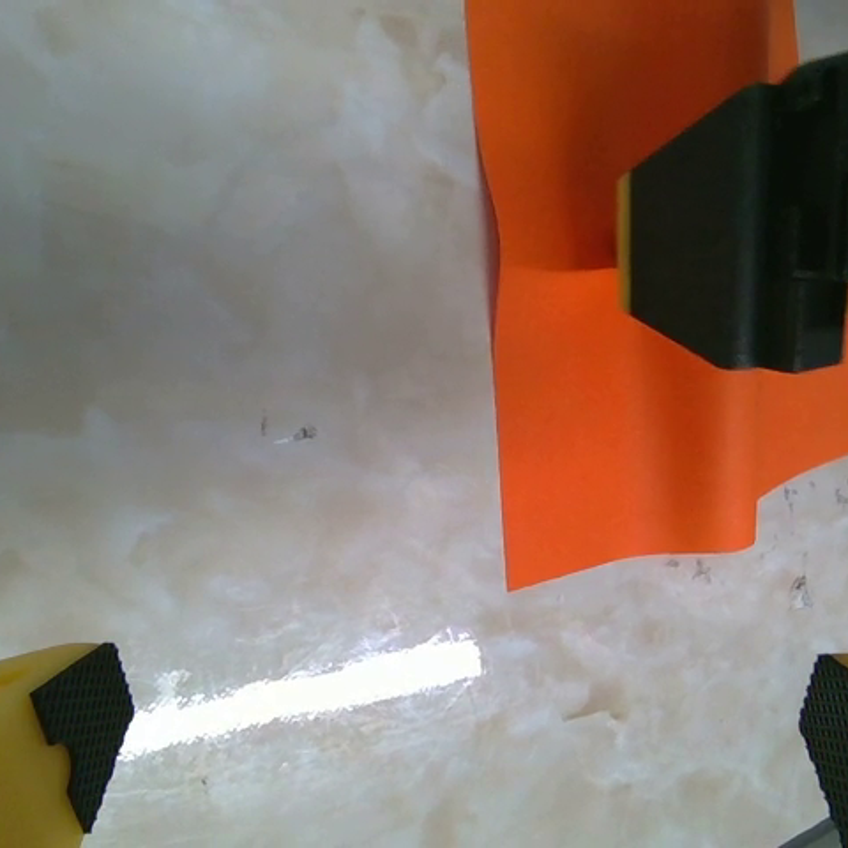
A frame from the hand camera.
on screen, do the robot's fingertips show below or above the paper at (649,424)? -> The robot's fingertips appear below the paper at (649,424) in the image.
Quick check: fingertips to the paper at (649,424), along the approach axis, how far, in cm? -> 13.2 cm from the fingertips.
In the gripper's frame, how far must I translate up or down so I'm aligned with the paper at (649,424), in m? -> You'd move 0.024 m down.
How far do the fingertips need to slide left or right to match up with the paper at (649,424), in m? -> From here, 0.059 m right.
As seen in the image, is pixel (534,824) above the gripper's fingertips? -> No.
